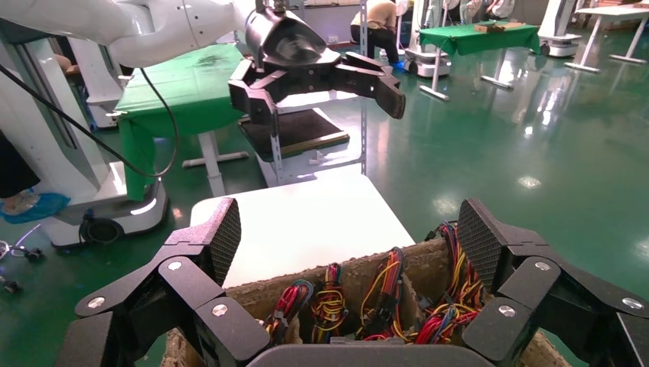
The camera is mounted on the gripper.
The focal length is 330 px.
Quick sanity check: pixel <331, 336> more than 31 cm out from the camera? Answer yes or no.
yes
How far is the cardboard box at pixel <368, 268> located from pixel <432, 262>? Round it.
10 cm
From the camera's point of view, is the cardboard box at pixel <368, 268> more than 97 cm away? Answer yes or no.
no
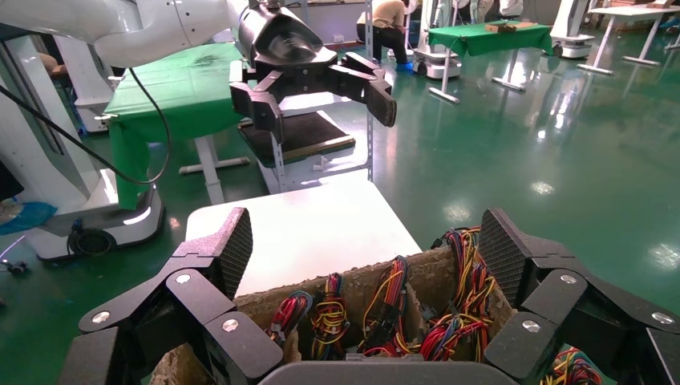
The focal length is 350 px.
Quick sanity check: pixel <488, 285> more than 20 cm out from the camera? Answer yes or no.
yes
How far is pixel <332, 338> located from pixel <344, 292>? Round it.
6 cm
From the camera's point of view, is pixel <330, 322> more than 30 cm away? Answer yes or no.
yes
